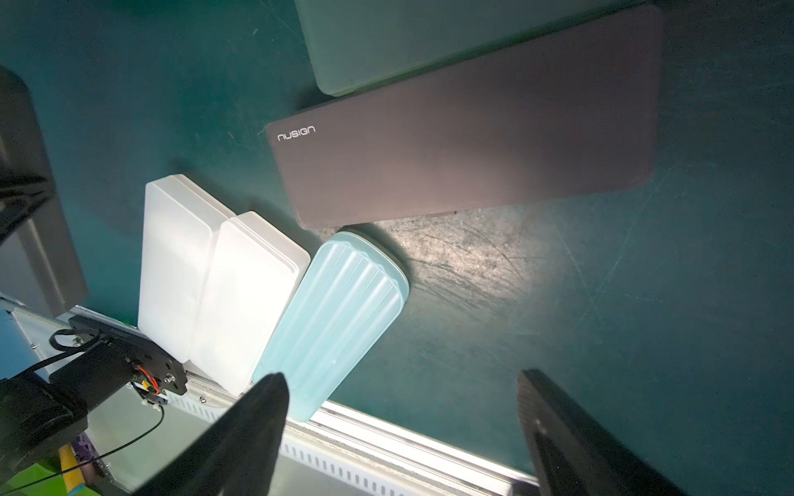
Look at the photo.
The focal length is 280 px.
how far do my fingers have to go to hit the frosted case at x=387, y=42, each way
Reply in plain English. The fingertips need to go 0.6 cm left, 10.7 cm up and 10.0 cm forward.
Could you work out how far sideways the hand needs to shift to line up with the pale blue ribbed case at x=339, y=309? Reply in plain English. Something like 4.5 cm left.
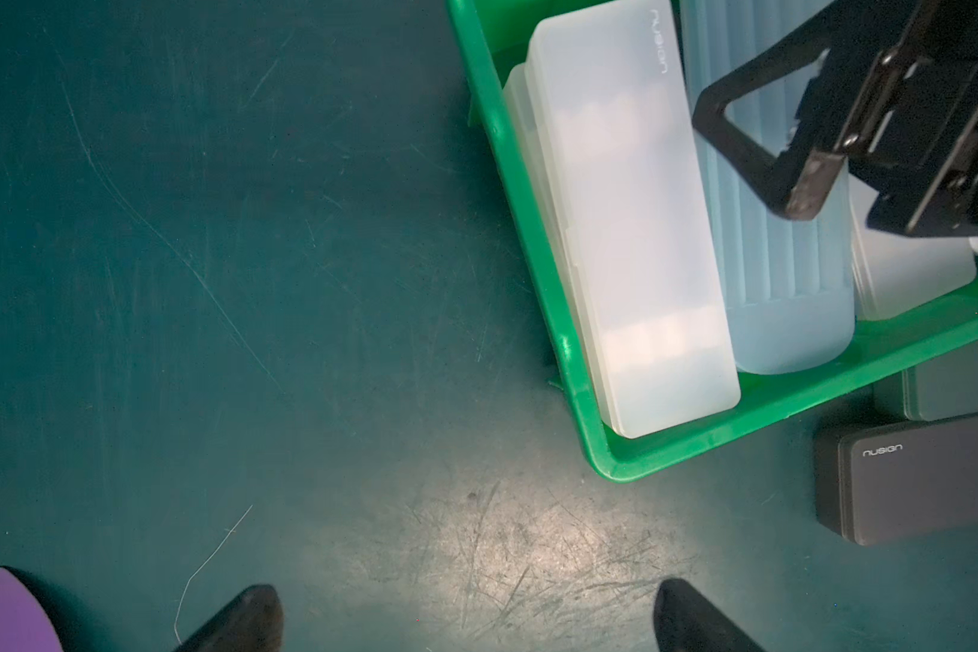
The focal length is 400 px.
how far do my fingers have to go to hit the white case at x=630, y=220, each way
Reply in plain English. The fingertips need to go 8.0 cm right, 4.8 cm up and 14.2 cm forward.
Could you work out how far sideways the hand needs to shift to line up with the box at x=774, y=406? Reply in plain English. Something like 15.7 cm right.
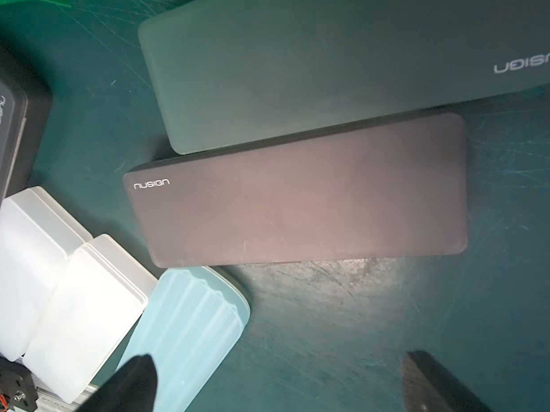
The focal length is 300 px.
how far do my fingers have to go to hit the grey-green translucent pencil case at x=368, y=55, each way
Reply in plain English. The fingertips need to go 4.2 cm right, 8.5 cm up and 8.8 cm forward.
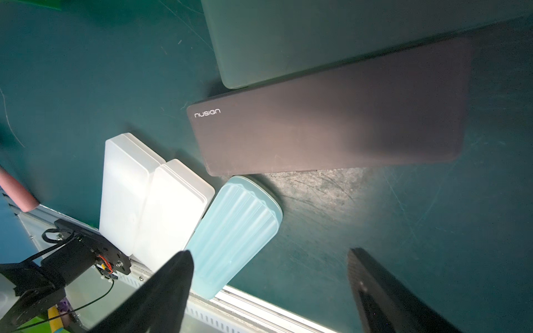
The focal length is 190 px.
how far do my fingers have to go to hit the frosted case at x=288, y=43, each way
Reply in plain English. The fingertips need to go 1.4 cm right, 9.7 cm up and 8.4 cm forward.
